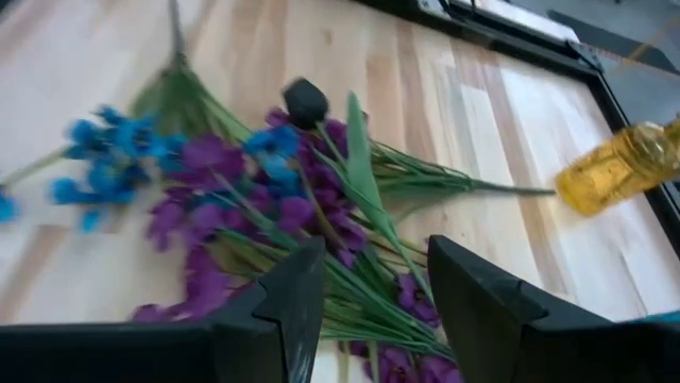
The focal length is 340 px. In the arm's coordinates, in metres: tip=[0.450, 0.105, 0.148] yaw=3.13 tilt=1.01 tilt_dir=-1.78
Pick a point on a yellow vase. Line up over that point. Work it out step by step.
Yellow vase: pixel (616, 165)
Spot straight below the gripper: (293, 347)
Offset right in the image ≈ 0.305 m
Offset up in the image ≈ 0.180 m
Image right, in the arm's axes = (cos(yaw), sin(yaw)) = (cos(3.13), sin(3.13)) = (-1.000, 0.012)
Image up, in the arm's axes = (-sin(yaw), cos(yaw)) = (-0.012, -1.000)
Move = offset right · image right + offset up · image up = 0.305 · (-1.000, 0.012) + 0.180 · (-0.012, -1.000) = (-0.307, -0.176) m
Target = tip + move = (0.450, 0.105) + (-0.307, -0.176) = (0.143, -0.071) m
Distance to move = √((-0.307)² + (-0.176)²) = 0.354 m
Lined up before moving (within 0.02 m)? 0.354 ≥ 0.02, so no
